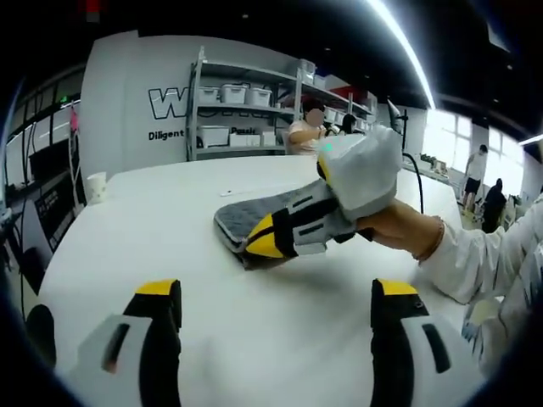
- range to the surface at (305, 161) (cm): 112.0
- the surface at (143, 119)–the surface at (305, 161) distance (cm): 226.7
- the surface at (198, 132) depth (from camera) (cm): 211.0
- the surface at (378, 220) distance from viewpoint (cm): 16.4
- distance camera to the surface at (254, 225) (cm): 30.3
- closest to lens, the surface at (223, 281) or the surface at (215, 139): surface at (223, 281)
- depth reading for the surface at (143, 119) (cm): 175.8
